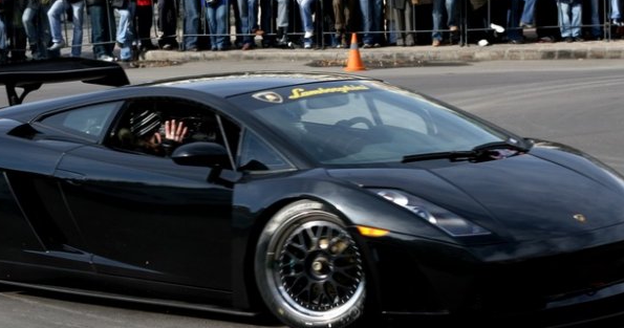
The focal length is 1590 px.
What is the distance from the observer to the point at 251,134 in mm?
7933

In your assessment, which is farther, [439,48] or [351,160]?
[439,48]

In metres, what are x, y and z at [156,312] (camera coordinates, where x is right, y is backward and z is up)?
(-0.81, -8.25, -0.77)

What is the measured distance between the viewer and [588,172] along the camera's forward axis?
26.6ft

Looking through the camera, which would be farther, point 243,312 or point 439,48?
point 439,48

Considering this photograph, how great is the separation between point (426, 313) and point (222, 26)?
57.9ft

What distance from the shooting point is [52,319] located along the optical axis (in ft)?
26.8

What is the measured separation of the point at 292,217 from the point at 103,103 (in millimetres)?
1628

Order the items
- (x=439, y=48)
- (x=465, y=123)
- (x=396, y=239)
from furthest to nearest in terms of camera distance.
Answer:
(x=439, y=48) > (x=465, y=123) > (x=396, y=239)

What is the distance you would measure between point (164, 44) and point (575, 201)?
59.0 ft

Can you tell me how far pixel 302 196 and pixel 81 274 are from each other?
5.07 ft

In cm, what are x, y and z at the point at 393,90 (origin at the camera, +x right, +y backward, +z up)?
(45, -882, 41)

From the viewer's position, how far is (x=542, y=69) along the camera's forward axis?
846 inches

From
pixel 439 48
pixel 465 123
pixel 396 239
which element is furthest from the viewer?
pixel 439 48

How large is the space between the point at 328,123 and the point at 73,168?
1.39m

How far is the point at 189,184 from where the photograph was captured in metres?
7.91

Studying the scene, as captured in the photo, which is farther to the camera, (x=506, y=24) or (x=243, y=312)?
(x=506, y=24)

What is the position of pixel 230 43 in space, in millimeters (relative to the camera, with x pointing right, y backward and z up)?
(-1267, -24685, 1868)

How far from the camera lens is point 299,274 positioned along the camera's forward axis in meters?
7.52

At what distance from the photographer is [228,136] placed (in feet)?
26.3

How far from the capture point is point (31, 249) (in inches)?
339

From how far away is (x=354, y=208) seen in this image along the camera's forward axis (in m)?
7.32

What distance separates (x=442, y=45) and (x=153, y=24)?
16.9 feet
